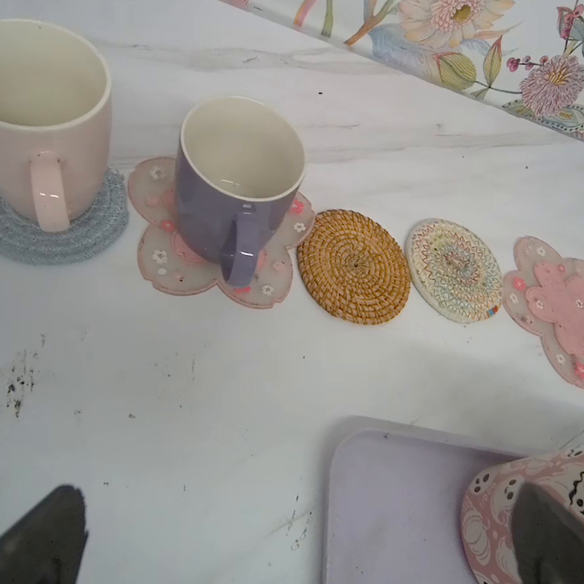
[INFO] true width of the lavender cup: 75 mm
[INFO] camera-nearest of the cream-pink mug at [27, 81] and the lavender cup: the cream-pink mug
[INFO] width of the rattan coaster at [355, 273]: 101 mm
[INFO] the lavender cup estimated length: 111 mm
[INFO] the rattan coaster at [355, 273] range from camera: 382 mm
